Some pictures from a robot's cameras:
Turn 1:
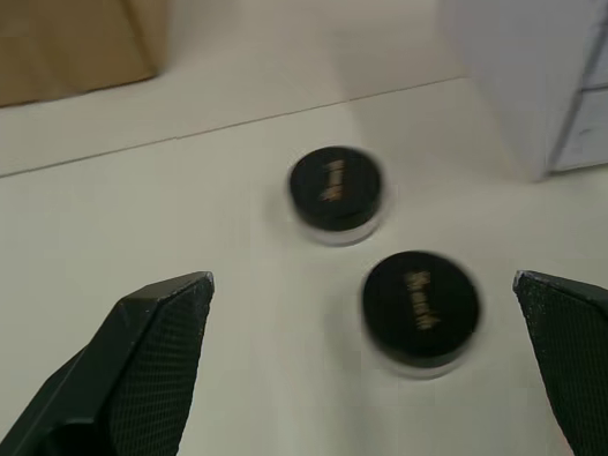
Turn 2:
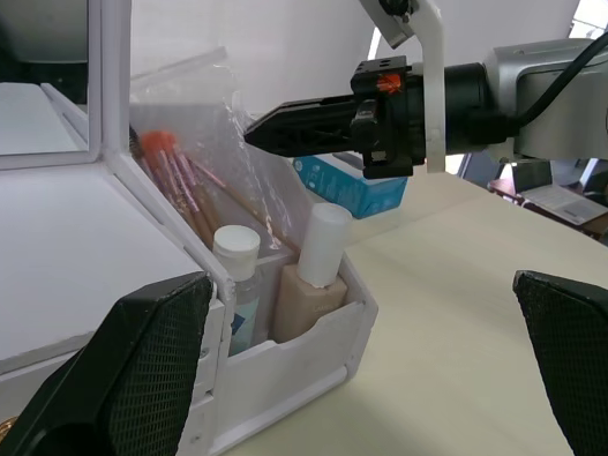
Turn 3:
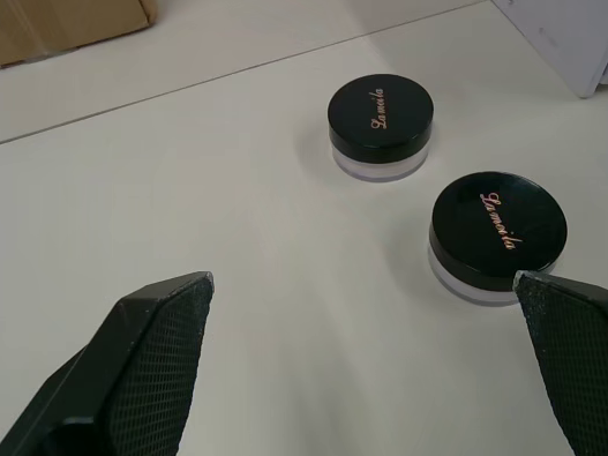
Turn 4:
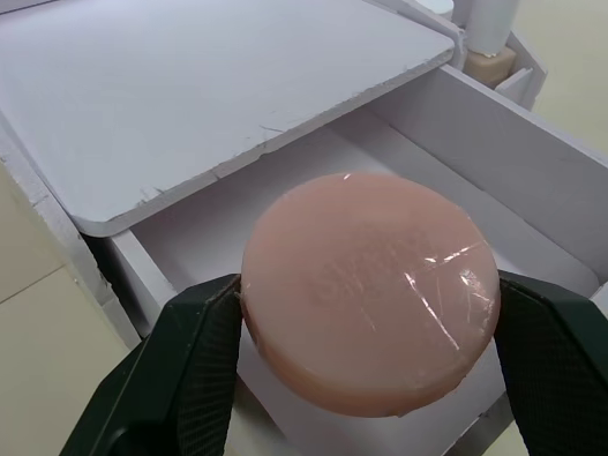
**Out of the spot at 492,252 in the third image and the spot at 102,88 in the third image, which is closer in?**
the spot at 492,252 in the third image

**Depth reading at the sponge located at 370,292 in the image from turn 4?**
3.6 inches

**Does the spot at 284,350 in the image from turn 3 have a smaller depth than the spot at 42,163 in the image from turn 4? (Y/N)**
N

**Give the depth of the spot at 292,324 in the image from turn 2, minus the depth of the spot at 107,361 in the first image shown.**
8.4 inches

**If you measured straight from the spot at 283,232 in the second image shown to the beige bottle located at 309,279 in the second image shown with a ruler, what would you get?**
2.0 inches

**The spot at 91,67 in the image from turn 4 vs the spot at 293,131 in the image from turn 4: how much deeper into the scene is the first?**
1.0 inches

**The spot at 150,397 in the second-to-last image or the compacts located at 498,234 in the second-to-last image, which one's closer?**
the spot at 150,397 in the second-to-last image

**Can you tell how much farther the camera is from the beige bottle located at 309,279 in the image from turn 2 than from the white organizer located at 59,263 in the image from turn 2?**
3.5 inches

